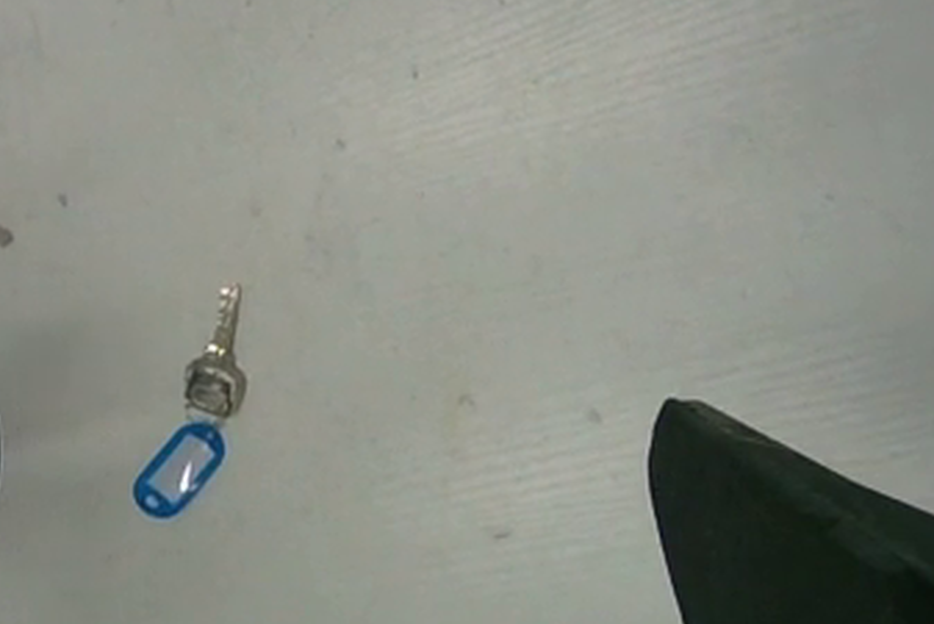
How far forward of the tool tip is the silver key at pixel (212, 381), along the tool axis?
16.4cm forward.
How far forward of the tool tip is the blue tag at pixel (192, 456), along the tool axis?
14.7cm forward.
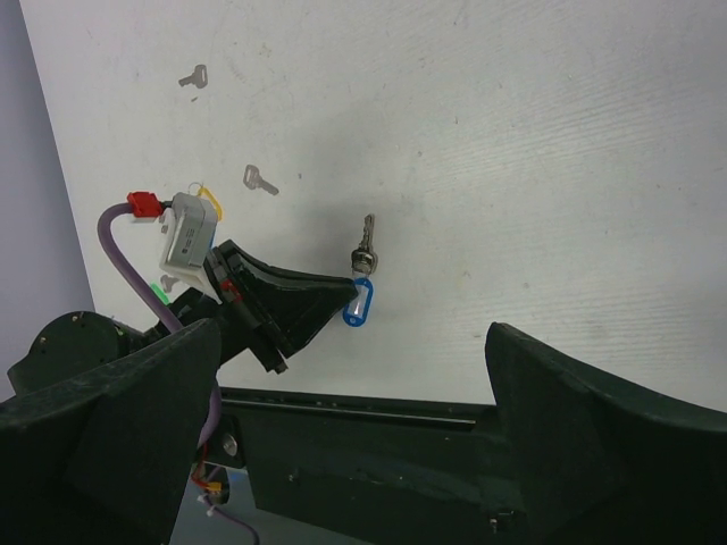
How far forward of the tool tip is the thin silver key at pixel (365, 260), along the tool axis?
18.1cm forward.
